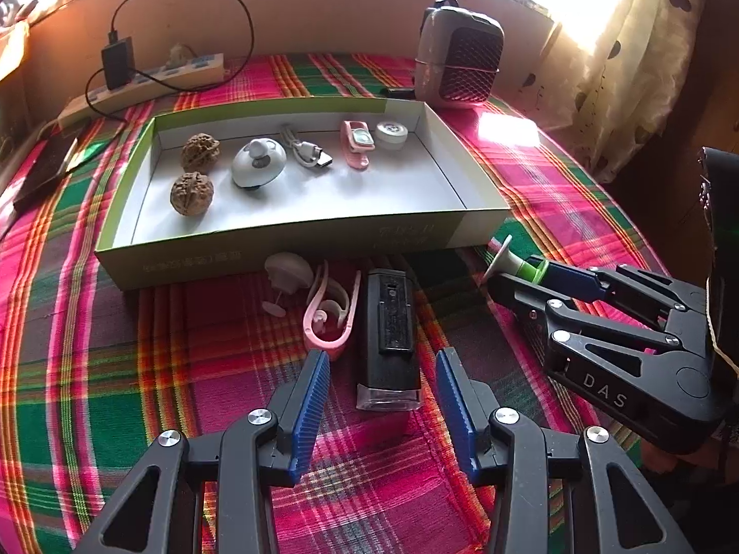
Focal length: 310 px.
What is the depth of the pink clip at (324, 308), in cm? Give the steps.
Physical size ~ 2.1 cm
Edge pixels: (308, 304), (354, 317)
Size in pixels = sqrt((354 - 308)**2 + (317 - 304)**2) = 48 px
Depth = focal length * physical size / size in pixels = 310 * 2.1 / 48 = 13.6 cm
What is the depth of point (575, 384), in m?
0.100
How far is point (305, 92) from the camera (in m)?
0.311
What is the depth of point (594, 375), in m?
0.092
